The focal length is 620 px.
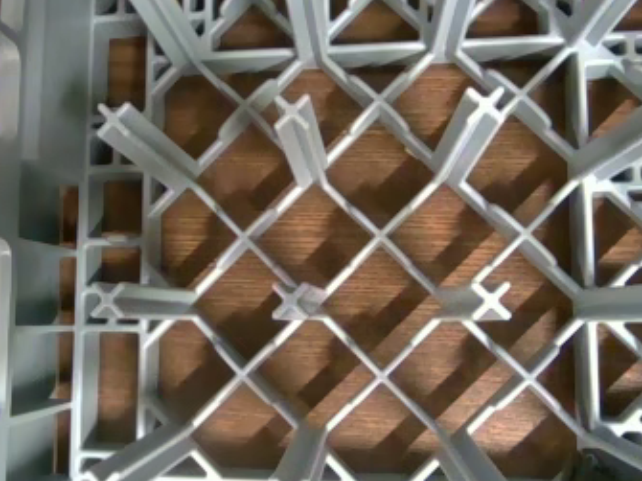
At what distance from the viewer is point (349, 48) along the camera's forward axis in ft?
0.840

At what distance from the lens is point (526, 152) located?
0.262 metres

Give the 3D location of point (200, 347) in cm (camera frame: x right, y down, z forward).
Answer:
(-5.2, 4.6, 26.4)

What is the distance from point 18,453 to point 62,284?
0.232 ft

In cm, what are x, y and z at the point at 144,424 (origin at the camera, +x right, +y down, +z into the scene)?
(-7.1, 7.4, 24.5)

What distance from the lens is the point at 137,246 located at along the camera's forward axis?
0.849 ft

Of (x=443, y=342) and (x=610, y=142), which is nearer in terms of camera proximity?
(x=610, y=142)

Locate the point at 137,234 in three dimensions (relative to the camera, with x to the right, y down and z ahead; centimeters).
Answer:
(-7.9, -0.2, 26.2)

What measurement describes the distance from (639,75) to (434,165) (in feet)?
0.270

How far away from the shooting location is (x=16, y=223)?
211 mm

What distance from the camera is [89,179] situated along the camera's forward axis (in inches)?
10.17

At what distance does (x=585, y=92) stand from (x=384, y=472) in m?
0.169

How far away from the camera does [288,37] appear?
26.9 centimetres

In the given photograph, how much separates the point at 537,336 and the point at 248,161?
14.0 cm

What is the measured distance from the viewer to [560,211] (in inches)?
10.13

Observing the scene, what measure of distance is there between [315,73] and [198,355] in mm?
131

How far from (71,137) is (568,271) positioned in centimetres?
20.7

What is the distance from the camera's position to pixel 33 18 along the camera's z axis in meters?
0.224

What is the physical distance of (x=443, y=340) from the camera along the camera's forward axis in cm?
25.8
